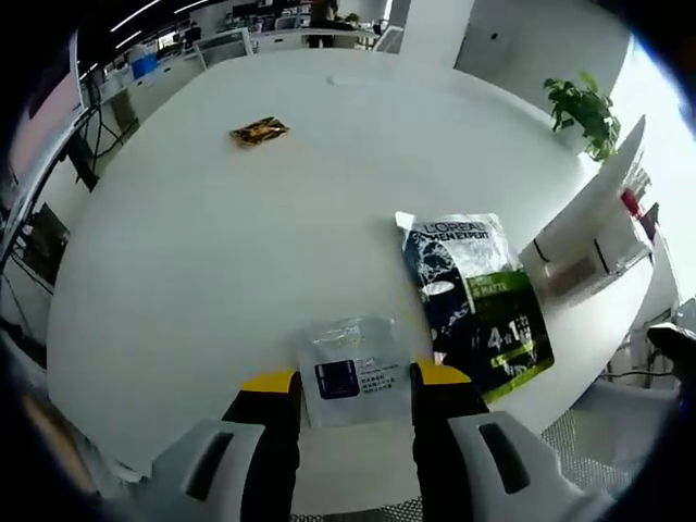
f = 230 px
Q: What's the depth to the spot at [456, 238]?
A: Roughly 7.0 inches
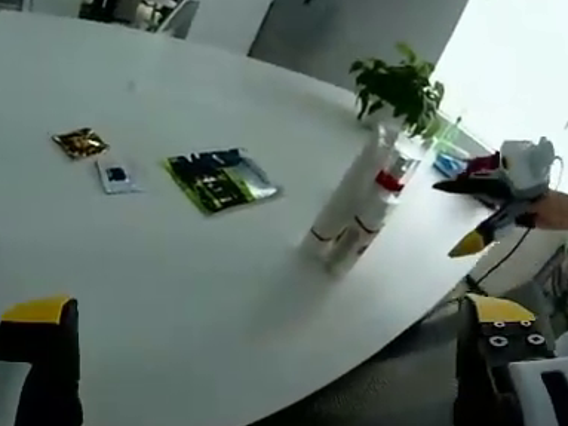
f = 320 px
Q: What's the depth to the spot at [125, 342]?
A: Roughly 8.3 inches
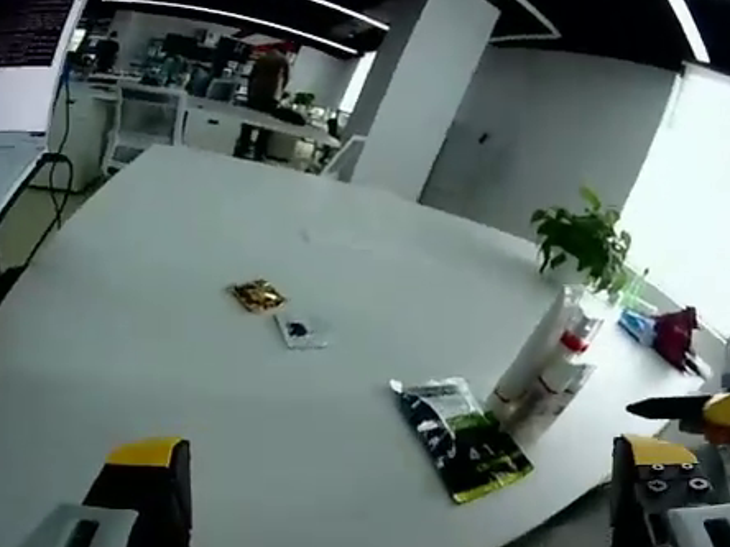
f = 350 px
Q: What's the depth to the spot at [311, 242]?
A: Roughly 26.3 inches
